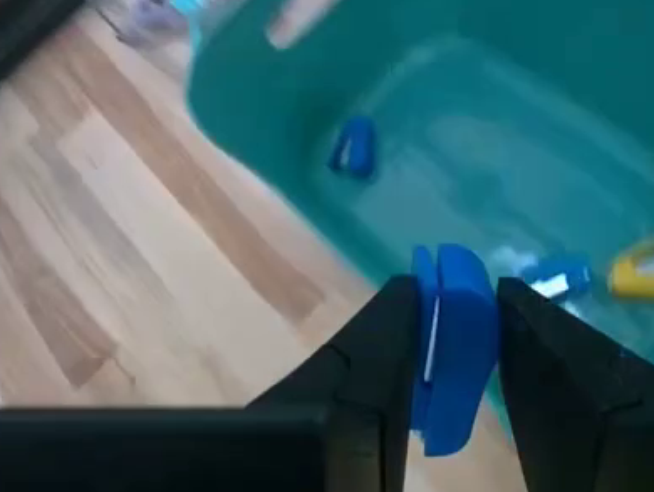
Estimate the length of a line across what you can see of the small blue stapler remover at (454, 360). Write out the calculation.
True span: about 4.1 cm
Opposite edges: (454, 454), (456, 246)
Span in the image = sqrt((456 - 454)^2 + (454 - 246)^2) = 208 px
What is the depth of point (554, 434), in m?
0.072
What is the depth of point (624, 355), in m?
0.071
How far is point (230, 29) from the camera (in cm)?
28.1
